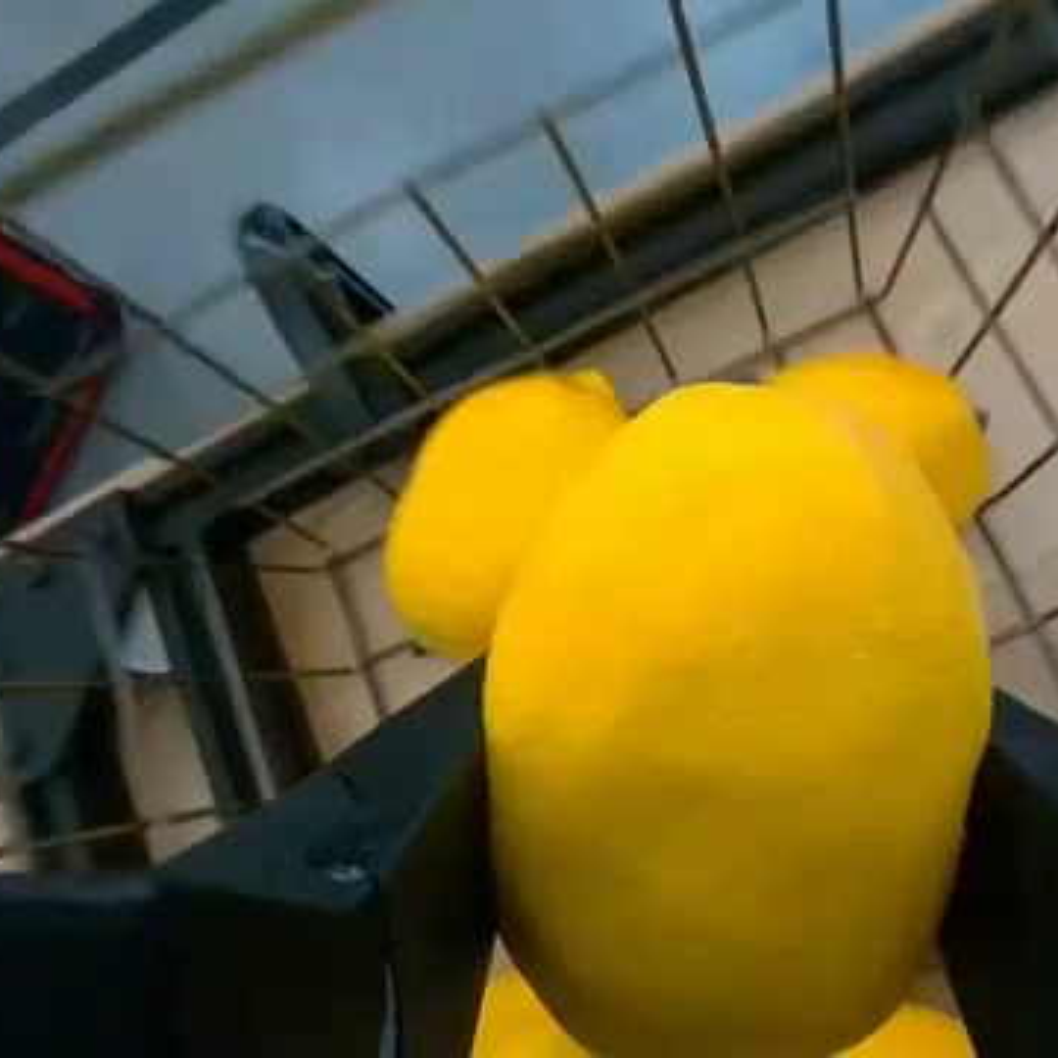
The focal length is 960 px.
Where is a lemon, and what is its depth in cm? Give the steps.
Position in the image: (736, 706)
Edge pixels: (486, 708), (988, 708)
Span in the image = 988 - 486 = 502 px
Actual span: about 4.4 cm
Depth = focal length * actual span / span in the image = 960 * 4.4 / 502 = 8.4 cm
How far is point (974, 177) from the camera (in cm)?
22.9
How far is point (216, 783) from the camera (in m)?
0.226
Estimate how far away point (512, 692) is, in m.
0.083
